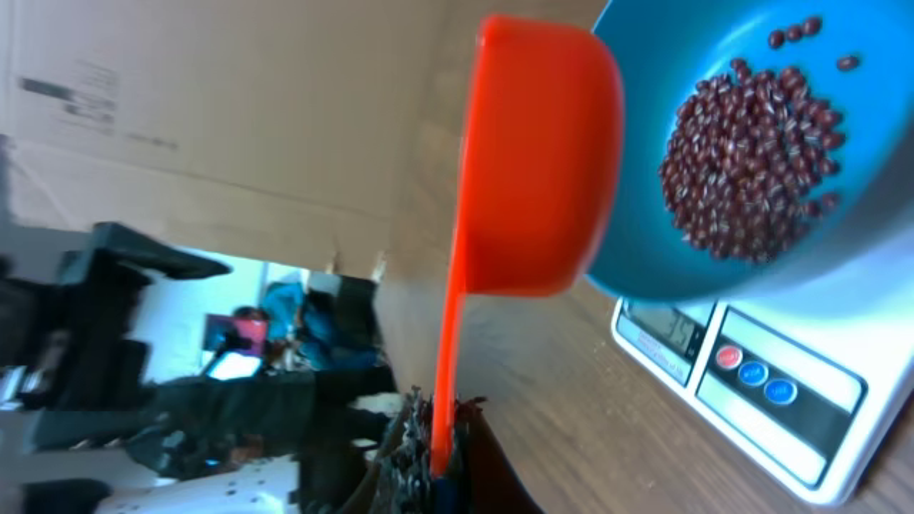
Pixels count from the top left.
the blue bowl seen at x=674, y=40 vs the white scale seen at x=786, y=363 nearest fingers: The white scale.
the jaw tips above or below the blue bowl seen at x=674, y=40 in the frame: Below.
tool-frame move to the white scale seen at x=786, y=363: Right: 14.9 cm / down: 5.9 cm / forward: 9.7 cm.
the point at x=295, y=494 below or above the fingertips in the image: Below.
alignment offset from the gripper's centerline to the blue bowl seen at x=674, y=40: Right: 11.4 cm / up: 7.3 cm.
